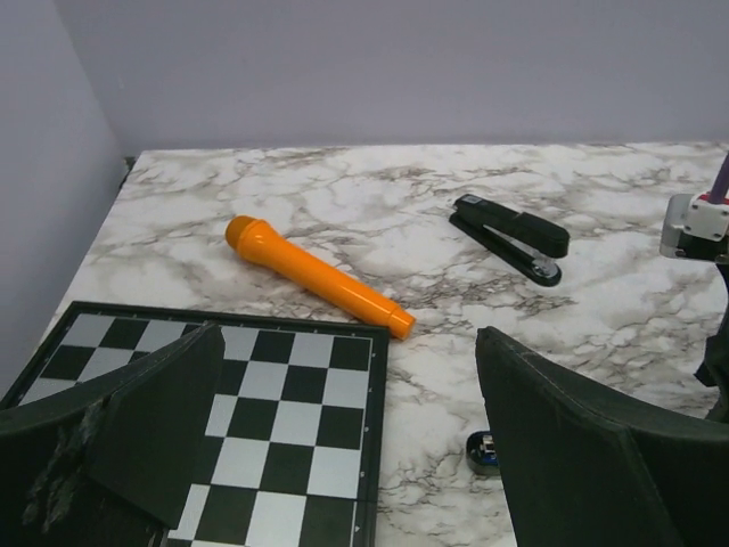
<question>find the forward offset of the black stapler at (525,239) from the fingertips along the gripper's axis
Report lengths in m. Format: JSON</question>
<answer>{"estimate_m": 0.261}</answer>
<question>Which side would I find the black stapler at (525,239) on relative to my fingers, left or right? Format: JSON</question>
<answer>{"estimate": "right"}</answer>
